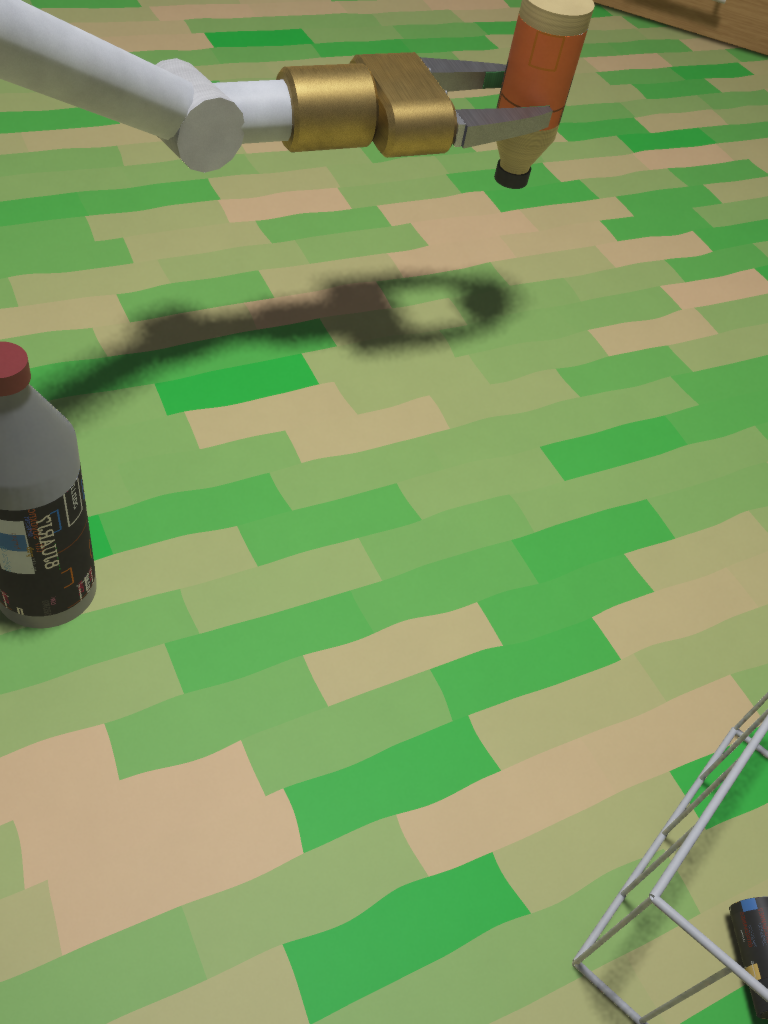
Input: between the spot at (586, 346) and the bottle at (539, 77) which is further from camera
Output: Looks like the spot at (586, 346).
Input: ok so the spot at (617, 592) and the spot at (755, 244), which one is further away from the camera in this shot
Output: The spot at (755, 244) is deeper.
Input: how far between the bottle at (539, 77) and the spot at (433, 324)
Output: roughly 268 millimeters
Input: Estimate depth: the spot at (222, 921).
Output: Roughly 534 millimeters from the viewpoint.
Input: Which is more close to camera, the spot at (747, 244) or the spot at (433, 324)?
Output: That would be the spot at (433, 324).
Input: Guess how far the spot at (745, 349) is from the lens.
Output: Looks like 979 millimeters.
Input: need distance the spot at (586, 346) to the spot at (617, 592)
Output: Roughly 309 millimeters in a straight line.
